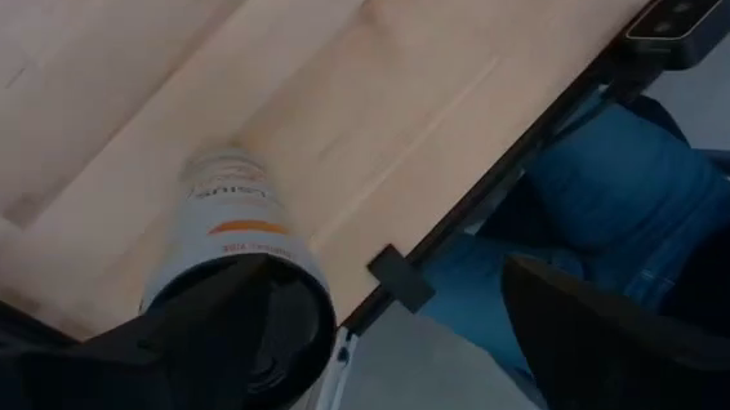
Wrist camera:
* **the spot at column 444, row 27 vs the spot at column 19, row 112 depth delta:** 6.4 cm
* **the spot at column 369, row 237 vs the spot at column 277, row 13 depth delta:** 6.9 cm
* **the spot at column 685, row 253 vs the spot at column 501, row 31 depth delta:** 26.2 cm
